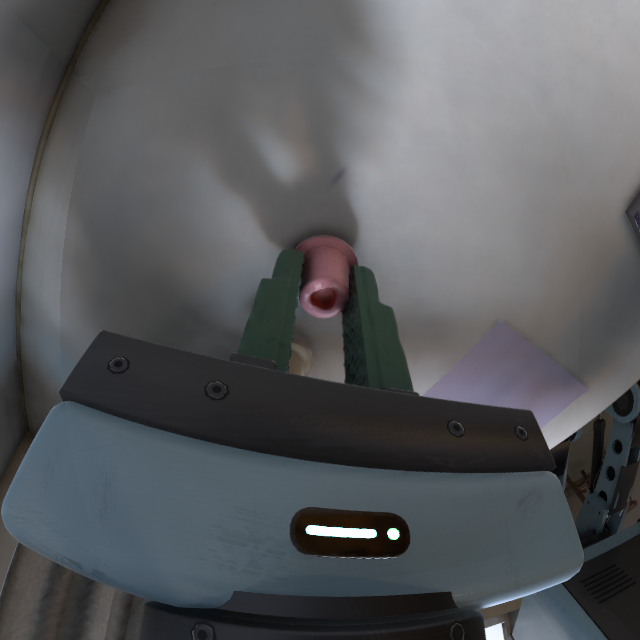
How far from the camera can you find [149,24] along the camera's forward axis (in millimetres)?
92

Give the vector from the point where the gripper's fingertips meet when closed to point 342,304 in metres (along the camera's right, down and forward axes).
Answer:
(0.008, 0.014, -0.017)

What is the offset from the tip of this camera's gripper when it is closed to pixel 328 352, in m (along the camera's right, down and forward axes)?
(0.004, 0.040, 0.048)

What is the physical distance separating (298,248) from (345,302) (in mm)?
35

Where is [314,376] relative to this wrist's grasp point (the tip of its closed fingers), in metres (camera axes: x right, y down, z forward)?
(-0.005, 0.056, 0.060)

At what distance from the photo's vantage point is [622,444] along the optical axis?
1.465 feet

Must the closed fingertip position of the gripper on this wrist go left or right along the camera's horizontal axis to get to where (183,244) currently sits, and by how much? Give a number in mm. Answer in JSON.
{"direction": "left", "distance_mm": 72}

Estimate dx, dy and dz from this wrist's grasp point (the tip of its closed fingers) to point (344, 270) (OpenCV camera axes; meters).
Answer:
(0.009, -0.001, -0.011)

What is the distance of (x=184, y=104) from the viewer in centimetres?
11.7

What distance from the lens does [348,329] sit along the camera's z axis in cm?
12.5

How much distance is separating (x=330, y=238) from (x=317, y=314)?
1.40 inches

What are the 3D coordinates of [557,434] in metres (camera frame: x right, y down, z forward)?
(0.244, 0.118, 0.265)

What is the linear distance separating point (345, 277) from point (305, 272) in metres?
0.017

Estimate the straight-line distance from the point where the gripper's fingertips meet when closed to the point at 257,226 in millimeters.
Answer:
40

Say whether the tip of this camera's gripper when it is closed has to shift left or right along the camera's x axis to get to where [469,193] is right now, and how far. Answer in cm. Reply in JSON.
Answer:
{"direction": "right", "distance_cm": 7.0}

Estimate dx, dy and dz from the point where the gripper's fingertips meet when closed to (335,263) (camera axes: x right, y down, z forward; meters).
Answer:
(0.005, -0.004, -0.013)

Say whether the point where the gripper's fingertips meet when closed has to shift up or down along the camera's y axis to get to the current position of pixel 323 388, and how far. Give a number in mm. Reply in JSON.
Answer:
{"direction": "down", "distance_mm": 34}

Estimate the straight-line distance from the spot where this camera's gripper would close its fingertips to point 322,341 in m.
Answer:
0.054

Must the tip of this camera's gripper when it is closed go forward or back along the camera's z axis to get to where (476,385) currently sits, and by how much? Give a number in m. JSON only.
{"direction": "forward", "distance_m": 0.064}

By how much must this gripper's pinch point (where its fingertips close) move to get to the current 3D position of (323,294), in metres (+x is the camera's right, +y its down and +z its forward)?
(0.000, 0.009, -0.013)
